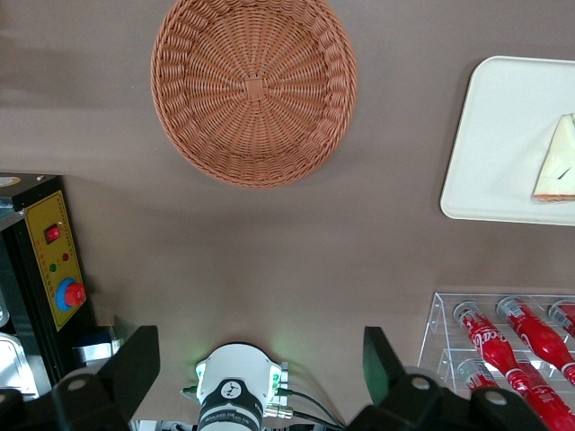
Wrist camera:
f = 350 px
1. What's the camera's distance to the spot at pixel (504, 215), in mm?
Maybe 628 millimeters.
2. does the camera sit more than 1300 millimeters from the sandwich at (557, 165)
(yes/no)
no
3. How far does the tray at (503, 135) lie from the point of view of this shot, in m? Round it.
0.57 meters or so.
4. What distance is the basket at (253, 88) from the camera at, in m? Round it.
Close to 0.54 meters.
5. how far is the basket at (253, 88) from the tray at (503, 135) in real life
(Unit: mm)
roughly 414 millimeters
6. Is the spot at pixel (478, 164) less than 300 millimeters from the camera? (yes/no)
no
